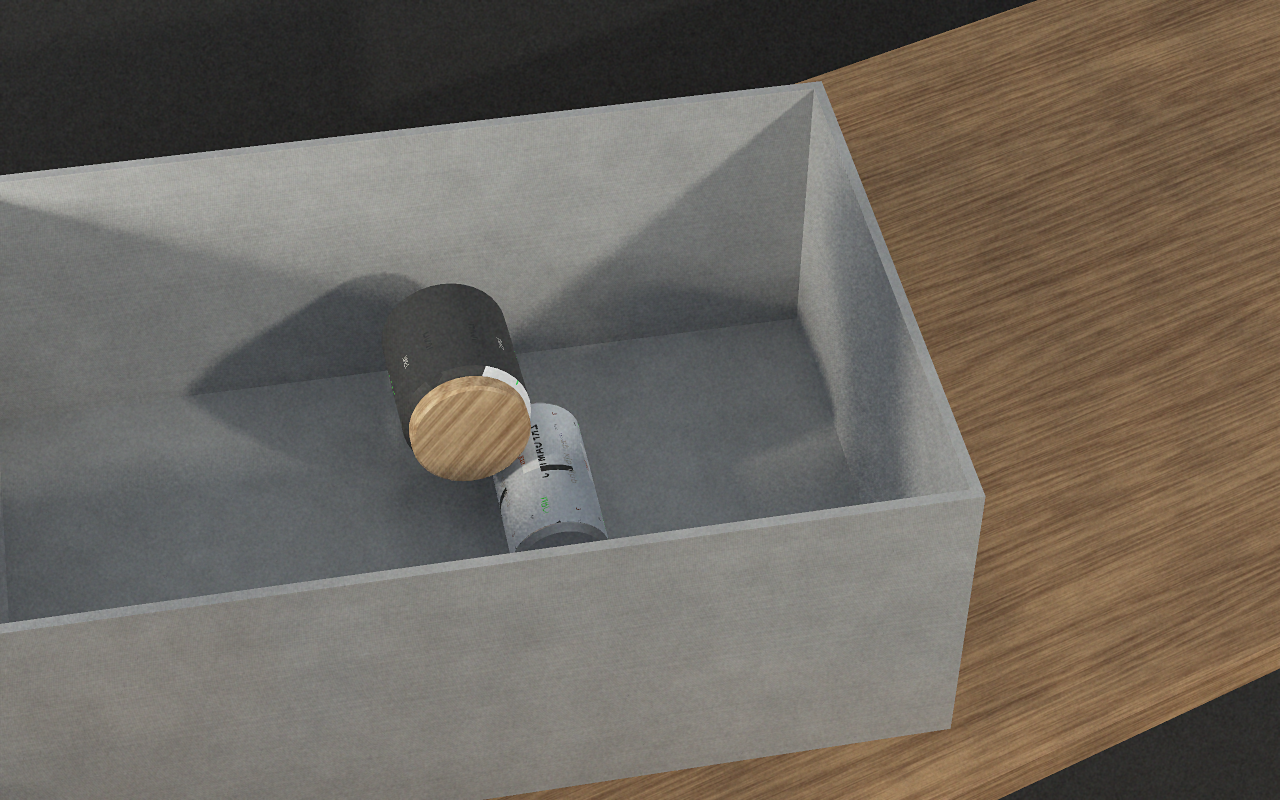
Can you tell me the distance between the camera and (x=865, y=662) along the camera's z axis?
174.1cm

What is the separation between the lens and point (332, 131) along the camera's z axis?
8.194 feet

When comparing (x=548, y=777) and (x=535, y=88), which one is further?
(x=535, y=88)

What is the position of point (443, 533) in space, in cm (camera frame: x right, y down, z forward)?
(-13.5, 9.2, 191.7)

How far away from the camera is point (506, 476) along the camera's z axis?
1.884m

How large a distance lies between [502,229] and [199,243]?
0.211m

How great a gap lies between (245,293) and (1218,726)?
137.0cm

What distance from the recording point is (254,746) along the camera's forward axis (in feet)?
5.509

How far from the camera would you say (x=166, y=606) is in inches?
62.26

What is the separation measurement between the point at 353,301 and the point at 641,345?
0.722 ft

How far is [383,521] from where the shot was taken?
1924 mm

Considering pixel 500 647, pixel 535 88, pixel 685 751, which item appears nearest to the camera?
pixel 500 647

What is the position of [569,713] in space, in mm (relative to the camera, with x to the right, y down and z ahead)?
(-43, 193, 1717)

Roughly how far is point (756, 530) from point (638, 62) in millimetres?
1080

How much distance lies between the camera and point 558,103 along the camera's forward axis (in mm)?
2617

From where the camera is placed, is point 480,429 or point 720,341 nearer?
point 480,429

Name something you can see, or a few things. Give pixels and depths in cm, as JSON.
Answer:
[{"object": "jar", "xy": [456, 382], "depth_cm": 182.9}]

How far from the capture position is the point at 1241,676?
186.3 centimetres
